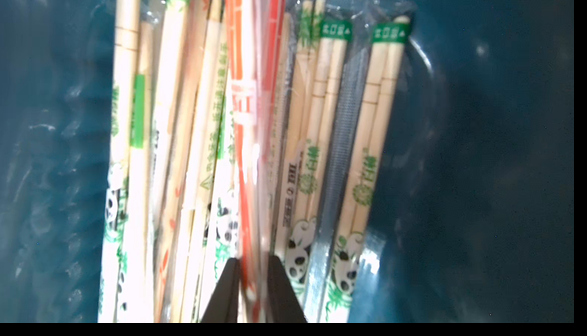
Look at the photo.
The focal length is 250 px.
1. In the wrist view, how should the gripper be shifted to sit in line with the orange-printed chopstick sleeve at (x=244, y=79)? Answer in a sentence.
Move 0.005 metres left and 0.065 metres up.
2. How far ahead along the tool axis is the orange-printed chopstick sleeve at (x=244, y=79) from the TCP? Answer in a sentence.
The orange-printed chopstick sleeve at (x=244, y=79) is 0.016 metres ahead.
